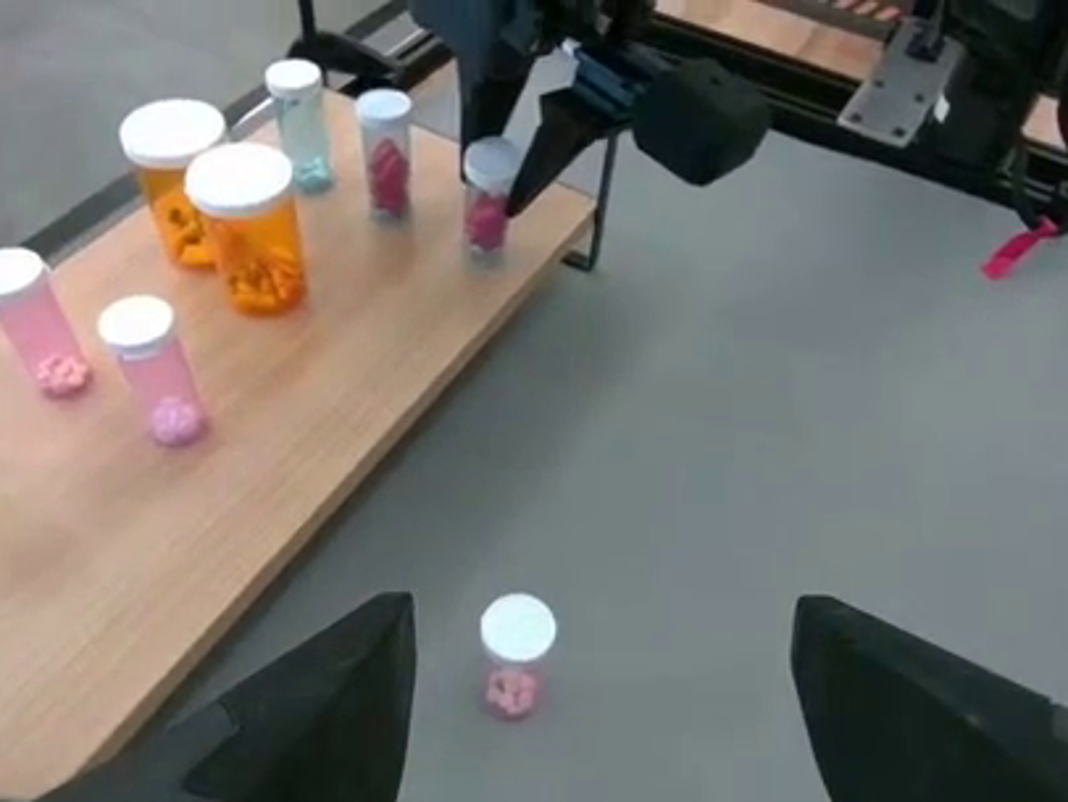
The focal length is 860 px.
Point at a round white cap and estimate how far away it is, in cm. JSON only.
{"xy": [519, 627], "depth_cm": 29.8}
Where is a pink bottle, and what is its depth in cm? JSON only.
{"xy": [11, 287], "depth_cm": 31.8}
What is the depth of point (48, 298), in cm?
33.4
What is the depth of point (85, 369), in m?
0.367
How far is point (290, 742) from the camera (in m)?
0.066
